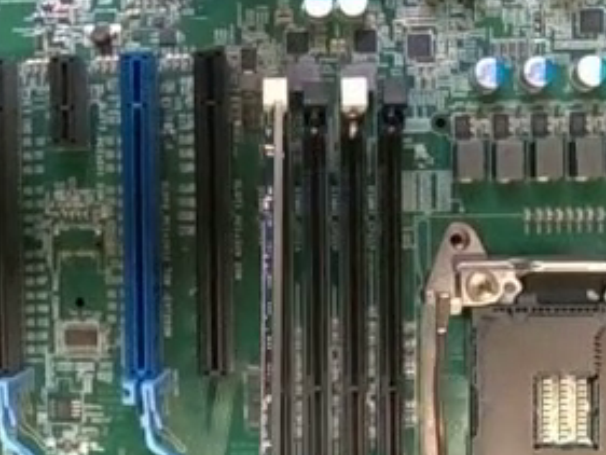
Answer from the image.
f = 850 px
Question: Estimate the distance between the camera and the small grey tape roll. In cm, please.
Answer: I don't see the small grey tape roll anywhere in the frame.

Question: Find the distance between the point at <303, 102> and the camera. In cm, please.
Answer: Around 22.3cm.

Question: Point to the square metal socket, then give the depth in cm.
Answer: <566, 415>, 24.3cm

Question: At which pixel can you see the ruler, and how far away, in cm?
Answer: I can't answer that: there isn't a ruler in the photo.

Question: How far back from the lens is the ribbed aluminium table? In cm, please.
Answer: I can't find the ribbed aluminium table in this picture.

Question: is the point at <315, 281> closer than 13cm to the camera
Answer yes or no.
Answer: No.

